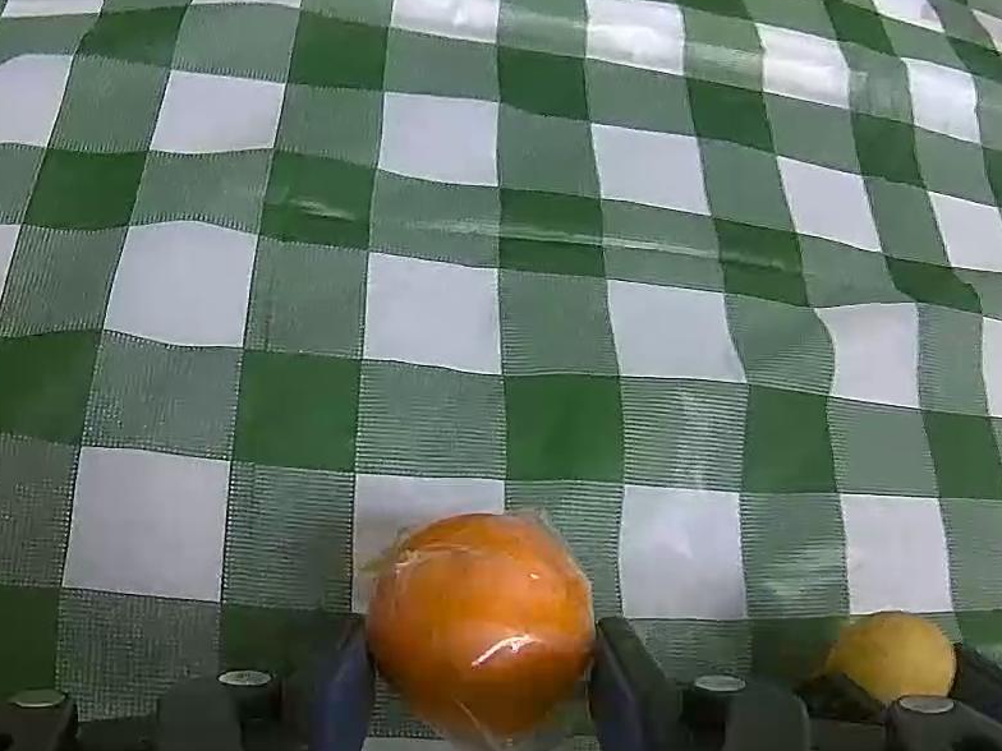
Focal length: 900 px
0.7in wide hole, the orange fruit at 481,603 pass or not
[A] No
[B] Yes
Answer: A
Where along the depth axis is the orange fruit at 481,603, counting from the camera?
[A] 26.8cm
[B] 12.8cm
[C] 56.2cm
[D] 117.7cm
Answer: B
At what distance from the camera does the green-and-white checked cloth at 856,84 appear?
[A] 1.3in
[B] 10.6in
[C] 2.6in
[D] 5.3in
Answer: B
